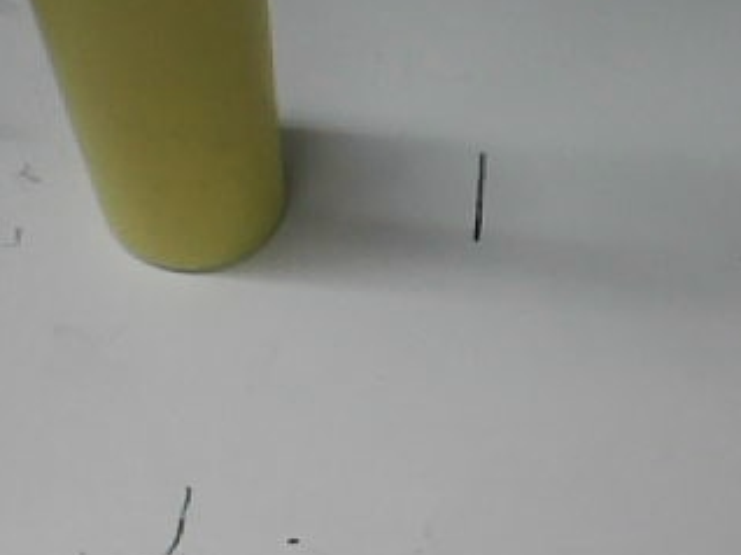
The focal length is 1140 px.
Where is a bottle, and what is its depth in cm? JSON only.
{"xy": [150, 5], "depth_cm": 28.4}
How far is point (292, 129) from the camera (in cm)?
41.8
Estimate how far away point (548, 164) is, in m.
0.422
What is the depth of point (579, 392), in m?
0.384
